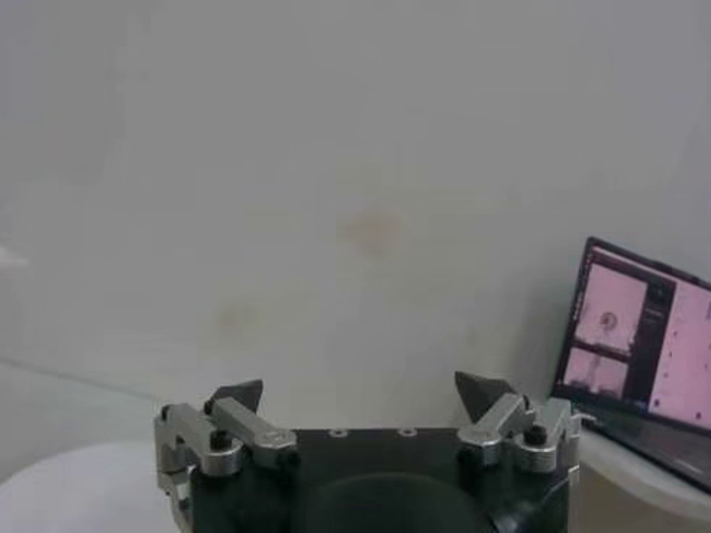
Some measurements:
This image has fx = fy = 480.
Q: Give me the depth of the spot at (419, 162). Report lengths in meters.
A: 0.759m.
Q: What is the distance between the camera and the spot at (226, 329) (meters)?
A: 0.697m.
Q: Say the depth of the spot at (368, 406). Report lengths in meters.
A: 0.751m.
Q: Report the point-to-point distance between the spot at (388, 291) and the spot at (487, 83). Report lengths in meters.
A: 0.372m.
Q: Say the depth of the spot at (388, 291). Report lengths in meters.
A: 0.754m.
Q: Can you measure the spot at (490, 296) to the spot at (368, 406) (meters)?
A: 0.267m.
